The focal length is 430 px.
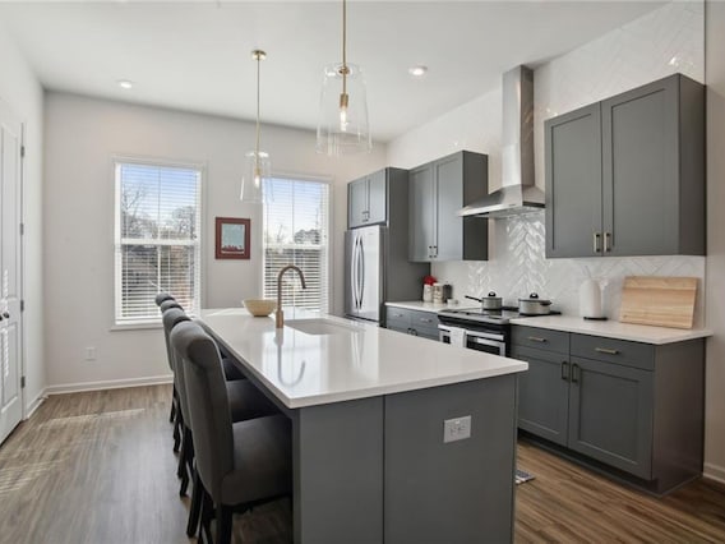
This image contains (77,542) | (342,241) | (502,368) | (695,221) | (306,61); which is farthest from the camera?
(342,241)

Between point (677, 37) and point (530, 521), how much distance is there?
3138 mm

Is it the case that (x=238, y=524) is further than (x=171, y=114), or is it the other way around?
(x=171, y=114)

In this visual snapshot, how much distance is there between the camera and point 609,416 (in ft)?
8.65

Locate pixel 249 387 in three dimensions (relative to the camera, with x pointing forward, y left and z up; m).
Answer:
(2.53, 0.67, -0.68)

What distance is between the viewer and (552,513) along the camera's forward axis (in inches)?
89.4

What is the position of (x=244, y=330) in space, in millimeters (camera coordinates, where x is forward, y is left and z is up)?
(2632, 724, -356)

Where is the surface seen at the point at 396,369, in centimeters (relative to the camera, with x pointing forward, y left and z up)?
(162, -13, -37)

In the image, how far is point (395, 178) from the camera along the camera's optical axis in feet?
16.1

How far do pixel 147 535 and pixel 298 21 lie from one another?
3.28 metres

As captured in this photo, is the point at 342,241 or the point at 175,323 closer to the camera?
the point at 175,323

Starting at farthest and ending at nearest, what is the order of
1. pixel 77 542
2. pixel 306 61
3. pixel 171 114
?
pixel 171 114 → pixel 306 61 → pixel 77 542

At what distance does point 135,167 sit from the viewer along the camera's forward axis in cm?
467

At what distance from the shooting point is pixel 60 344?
4340mm

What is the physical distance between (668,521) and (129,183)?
5.26 meters

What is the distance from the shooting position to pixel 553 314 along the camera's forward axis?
140 inches

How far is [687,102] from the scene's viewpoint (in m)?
2.62

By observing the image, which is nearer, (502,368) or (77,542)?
(502,368)

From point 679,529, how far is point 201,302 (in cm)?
450

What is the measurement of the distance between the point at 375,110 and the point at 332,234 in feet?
5.40

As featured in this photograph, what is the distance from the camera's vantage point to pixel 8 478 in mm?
2594

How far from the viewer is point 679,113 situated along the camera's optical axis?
8.48ft

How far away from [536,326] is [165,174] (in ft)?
13.6
